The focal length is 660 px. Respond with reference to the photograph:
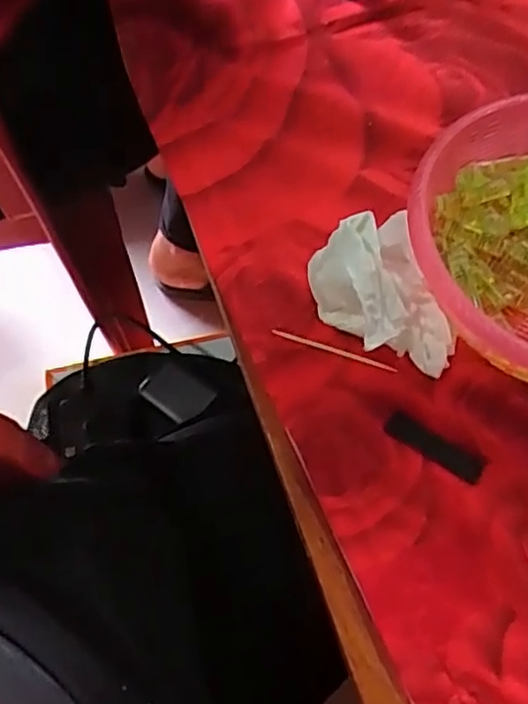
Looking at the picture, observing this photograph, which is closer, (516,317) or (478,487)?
(478,487)

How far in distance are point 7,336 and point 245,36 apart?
0.65m

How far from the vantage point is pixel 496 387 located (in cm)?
31.3

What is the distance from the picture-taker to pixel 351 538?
28.6 centimetres

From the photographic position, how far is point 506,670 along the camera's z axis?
0.26m

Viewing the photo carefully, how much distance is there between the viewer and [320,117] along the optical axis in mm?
391

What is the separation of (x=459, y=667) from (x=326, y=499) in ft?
0.27

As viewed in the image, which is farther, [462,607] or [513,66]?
[513,66]

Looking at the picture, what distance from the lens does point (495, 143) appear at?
1.151 ft

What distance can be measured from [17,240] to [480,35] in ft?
1.40

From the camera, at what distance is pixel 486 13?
0.44m

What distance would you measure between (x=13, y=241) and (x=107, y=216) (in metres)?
0.09

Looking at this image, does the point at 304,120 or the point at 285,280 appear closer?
the point at 285,280

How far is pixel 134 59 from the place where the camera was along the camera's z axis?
0.43 m

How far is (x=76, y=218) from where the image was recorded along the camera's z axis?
0.65 m

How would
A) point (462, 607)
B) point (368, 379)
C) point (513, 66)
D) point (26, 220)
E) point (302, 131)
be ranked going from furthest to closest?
point (26, 220)
point (513, 66)
point (302, 131)
point (368, 379)
point (462, 607)

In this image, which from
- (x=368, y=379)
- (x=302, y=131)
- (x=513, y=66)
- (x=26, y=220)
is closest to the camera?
(x=368, y=379)

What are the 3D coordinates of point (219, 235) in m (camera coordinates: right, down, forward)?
(-0.024, -0.063, 0.359)

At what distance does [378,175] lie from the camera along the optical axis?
15.14 inches

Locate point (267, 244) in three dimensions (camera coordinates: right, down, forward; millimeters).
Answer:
(2, -58, 356)

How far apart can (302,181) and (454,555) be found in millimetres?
213

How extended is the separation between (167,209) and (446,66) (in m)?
0.50

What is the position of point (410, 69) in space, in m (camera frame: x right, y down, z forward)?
(0.094, -0.182, 0.418)
